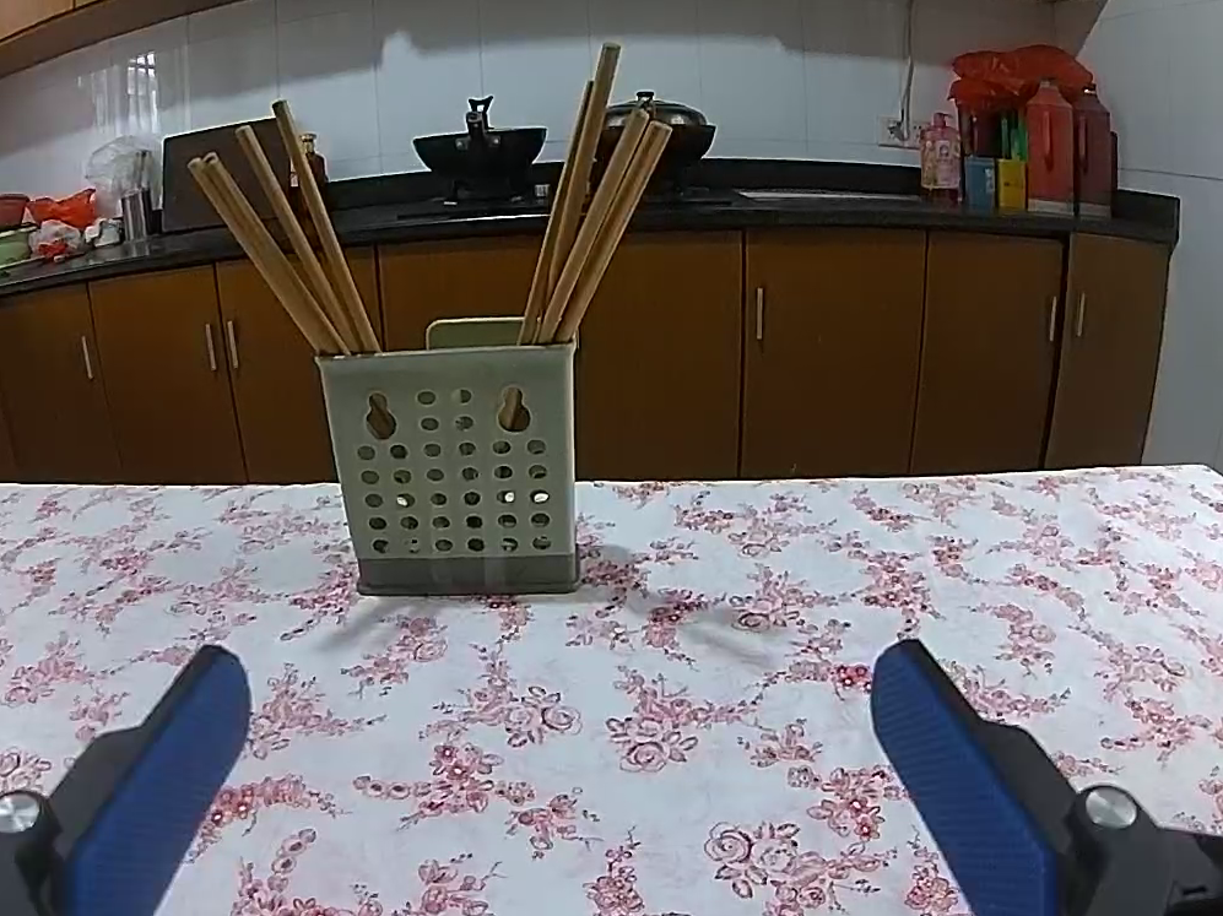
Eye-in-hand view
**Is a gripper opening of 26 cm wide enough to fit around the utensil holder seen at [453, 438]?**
Yes

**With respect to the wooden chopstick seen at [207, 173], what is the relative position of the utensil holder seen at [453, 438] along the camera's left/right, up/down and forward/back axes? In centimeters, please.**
10.5 to the right / 12.0 down / 8.7 forward

